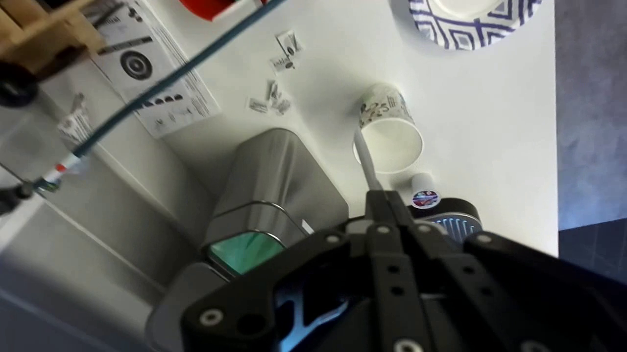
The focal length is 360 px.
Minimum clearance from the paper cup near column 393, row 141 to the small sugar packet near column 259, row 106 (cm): 15
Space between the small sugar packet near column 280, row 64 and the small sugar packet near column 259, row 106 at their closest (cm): 5
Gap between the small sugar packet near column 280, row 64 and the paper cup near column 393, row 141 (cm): 10
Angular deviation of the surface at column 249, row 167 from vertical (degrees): 0
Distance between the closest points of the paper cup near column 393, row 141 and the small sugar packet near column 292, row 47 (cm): 10
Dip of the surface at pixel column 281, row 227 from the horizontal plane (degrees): 86
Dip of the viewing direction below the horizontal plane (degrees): 48
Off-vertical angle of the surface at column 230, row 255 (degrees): 14
